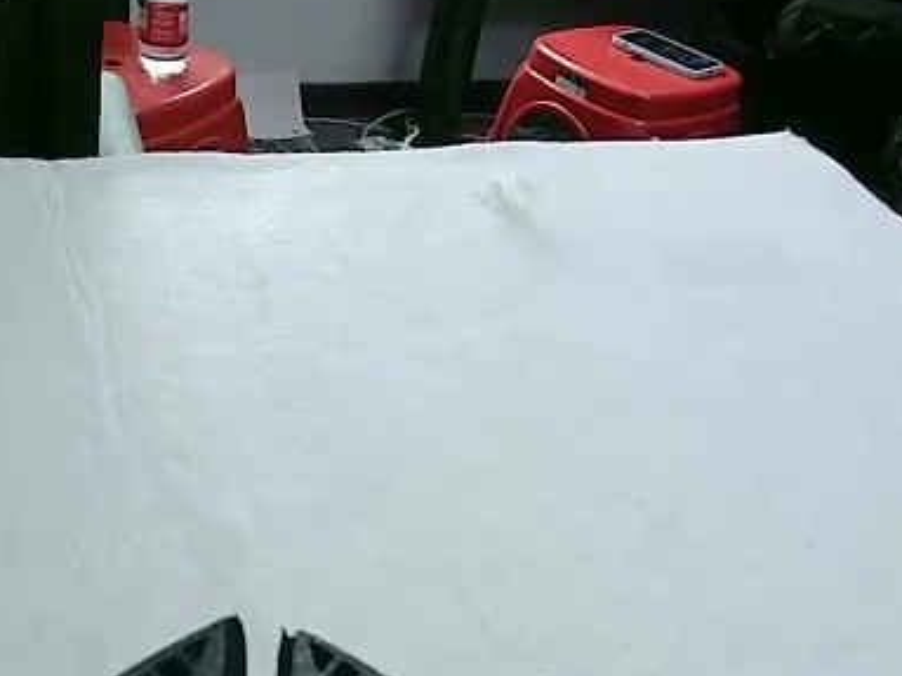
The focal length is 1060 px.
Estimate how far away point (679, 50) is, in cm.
143.5
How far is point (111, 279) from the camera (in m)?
0.373
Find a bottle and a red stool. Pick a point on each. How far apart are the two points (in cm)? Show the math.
Bottle: pixel (163, 10), depth: about 120.5 cm
Red stool: pixel (582, 85), depth: about 135.8 cm
Difference in the image plane: about 51.3 cm
Depth difference = 135.8 - 120.5 = 15.3 cm
Total distance = sqrt(difference in the image plane^2 + depth difference^2) = sqrt(51.3^2 + 15.3^2) = 53.5 cm
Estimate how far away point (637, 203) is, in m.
0.455
